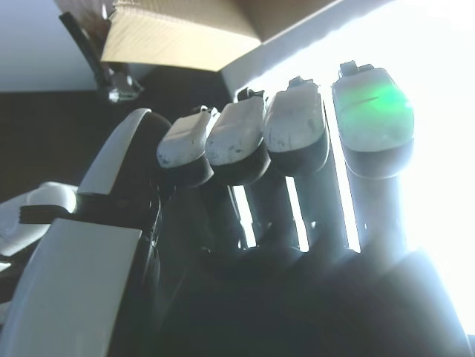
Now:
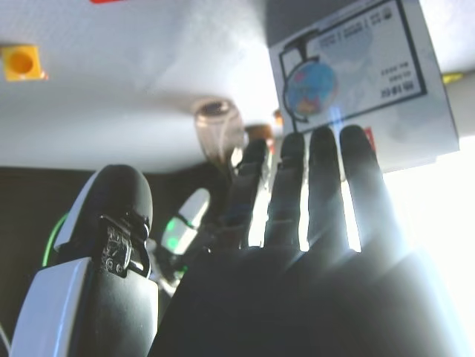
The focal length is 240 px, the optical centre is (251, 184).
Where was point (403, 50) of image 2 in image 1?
out of view
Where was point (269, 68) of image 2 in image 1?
out of view
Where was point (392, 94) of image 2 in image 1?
out of view
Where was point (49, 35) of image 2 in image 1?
out of view
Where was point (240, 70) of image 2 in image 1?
out of view
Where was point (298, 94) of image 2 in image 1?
out of view
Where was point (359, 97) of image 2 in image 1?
out of view
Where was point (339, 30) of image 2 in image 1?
out of view
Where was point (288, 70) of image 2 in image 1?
out of view
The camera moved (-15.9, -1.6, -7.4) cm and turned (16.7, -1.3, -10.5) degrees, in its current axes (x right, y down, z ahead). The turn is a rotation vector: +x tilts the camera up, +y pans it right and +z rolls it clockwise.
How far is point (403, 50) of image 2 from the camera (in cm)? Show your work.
Same point in image 1: out of view, so can't triangulate
Estimated depth ~ 20.6 cm
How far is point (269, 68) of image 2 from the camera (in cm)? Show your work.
Same point in image 1: out of view, so can't triangulate
Estimated depth ~ 31.7 cm
